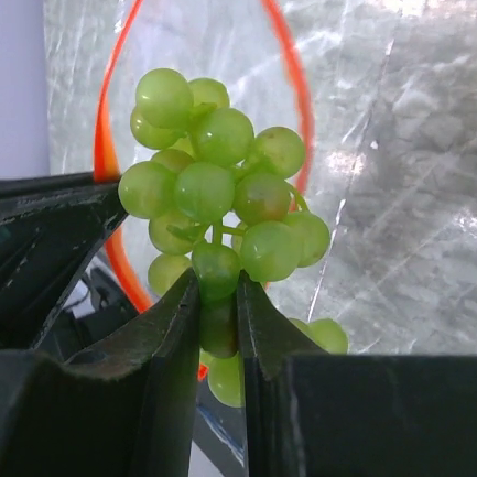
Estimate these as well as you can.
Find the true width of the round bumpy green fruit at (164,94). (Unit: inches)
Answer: 0.7 inches
